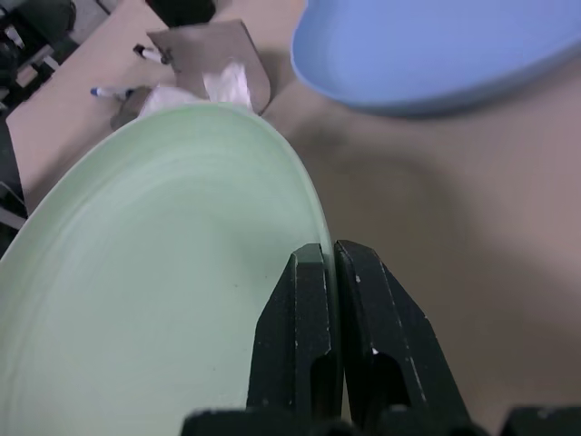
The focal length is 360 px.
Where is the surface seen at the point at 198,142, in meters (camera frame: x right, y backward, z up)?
(-0.040, -0.164, 0.035)

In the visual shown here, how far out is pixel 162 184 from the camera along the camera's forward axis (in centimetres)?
18.1

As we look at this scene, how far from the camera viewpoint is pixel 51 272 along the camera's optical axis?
0.19 m

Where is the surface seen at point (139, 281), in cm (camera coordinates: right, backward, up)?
(-6.8, -16.6, -3.0)

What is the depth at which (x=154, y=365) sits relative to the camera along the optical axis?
133mm

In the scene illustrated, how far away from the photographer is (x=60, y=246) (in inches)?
7.56

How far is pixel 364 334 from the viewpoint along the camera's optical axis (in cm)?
6.5

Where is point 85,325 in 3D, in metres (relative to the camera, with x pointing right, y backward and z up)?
(-0.097, -0.172, -0.053)

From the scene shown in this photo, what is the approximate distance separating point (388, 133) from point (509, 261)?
8.2 cm

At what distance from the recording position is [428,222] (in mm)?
137

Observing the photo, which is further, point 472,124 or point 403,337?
point 472,124

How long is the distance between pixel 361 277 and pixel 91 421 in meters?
0.13

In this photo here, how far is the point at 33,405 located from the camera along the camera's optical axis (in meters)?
0.16

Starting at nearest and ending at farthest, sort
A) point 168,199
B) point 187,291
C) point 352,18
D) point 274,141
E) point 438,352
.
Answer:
point 438,352, point 274,141, point 187,291, point 168,199, point 352,18

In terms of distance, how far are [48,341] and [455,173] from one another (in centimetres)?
20.5

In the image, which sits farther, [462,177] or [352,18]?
[352,18]

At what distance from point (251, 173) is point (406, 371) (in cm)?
9.7

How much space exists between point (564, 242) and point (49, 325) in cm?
22.6

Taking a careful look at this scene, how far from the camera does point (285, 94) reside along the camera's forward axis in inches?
8.92

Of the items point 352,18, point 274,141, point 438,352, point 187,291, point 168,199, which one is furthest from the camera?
point 352,18

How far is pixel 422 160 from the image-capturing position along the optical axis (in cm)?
15.3

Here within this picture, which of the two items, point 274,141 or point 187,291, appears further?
point 187,291
